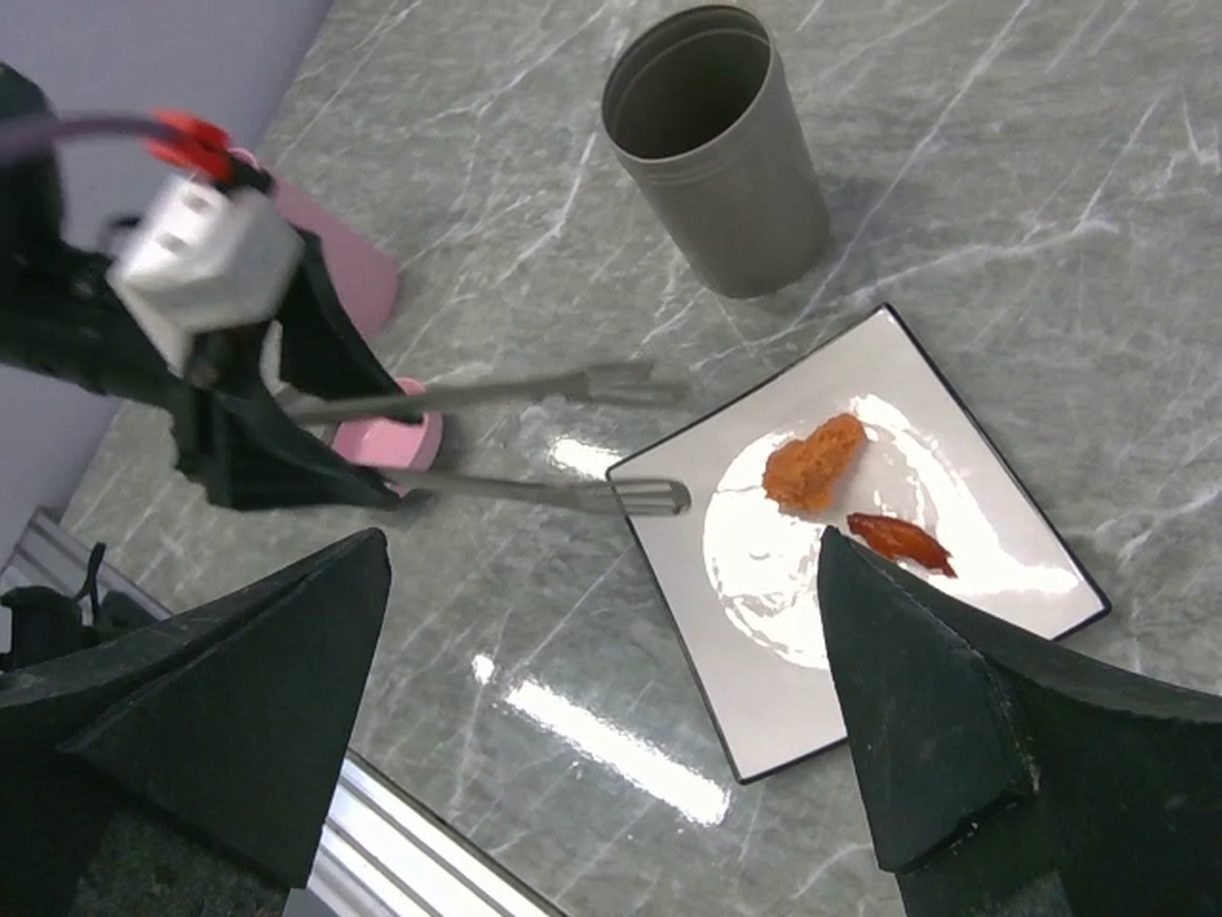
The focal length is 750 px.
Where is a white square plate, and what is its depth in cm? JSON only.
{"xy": [736, 562], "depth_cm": 46.6}
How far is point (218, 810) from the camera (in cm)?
8.9
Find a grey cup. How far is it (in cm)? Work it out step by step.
Position in the image: (739, 224)
Edges: (644, 193), (797, 116)
Size in pixels = sqrt((797 - 644)^2 + (193 - 116)^2) = 171 px
True size: about 10.1 cm
Depth = focal length * true size / size in pixels = 750 * 10.1 / 171 = 44.3 cm
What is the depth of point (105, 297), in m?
0.30
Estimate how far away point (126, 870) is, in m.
0.07
